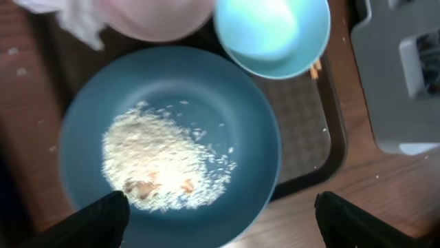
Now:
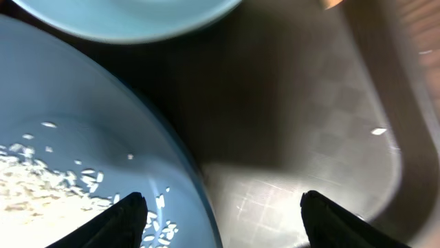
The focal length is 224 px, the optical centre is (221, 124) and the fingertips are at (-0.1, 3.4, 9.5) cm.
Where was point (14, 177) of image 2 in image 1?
[156, 126]
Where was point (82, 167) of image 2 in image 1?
[194, 126]
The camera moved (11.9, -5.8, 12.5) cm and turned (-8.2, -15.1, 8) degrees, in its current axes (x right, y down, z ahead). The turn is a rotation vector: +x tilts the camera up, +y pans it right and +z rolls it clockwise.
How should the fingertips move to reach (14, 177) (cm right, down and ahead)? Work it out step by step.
In image 1: (156, 126)
Lens distortion: small
With the camera's turn undone = (156, 126) rotated by (8.2, 15.1, -8) degrees = (215, 99)
Parallax in x = 215 − 14 = 201 px
Pixels from centre = 215 − 221 = -6 px
Depth = (focal length × move right − pixels from centre × move ahead) / parallax = (224 × 11.9 − (-6) × 12.5) / 201 = (2665.6 − (-75)) / 201 = 2740.6 / 201 = 13.6 cm
Right of the camera = (x − centre x) × depth / focal length = (14 − 221) × 13.6 / 224 = -12.6 cm
Down from the camera = (y − centre y) × depth / focal length = (177 − 124) × 13.6 / 224 = 3.2 cm
From the fingertips = (right, down, depth) − fingertips = (-12.6, 3.2, 13.6) − (-0.1, 3.4, 9.5) = (-12.5, -0.2, 4.1) cm
Between the fingers? no
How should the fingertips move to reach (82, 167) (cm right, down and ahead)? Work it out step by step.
In image 1: (194, 126)
Lens distortion: small
With the camera's turn undone = (194, 126) rotated by (8.2, 15.1, -8) degrees = (252, 93)
Parallax in x = 252 − 82 = 170 px
Pixels from centre = 252 − 221 = 31 px
Depth = (focal length × move right − pixels from centre × move ahead) / parallax = (224 × 11.9 − 31 × 12.5) / 170 = (2665.6 − 387.5) / 170 = 2278.1 / 170 = 13.4 cm
Right of the camera = (x − centre x) × depth / focal length = (82 − 221) × 13.4 / 224 = -8.3 cm
Down from the camera = (y − centre y) × depth / focal length = (167 − 124) × 13.4 / 224 = 2.6 cm
From the fingertips = (right, down, depth) − fingertips = (-8.3, 2.6, 13.4) − (-0.1, 3.4, 9.5) = (-8.2, -0.8, 3.9) cm
Between the fingers? no
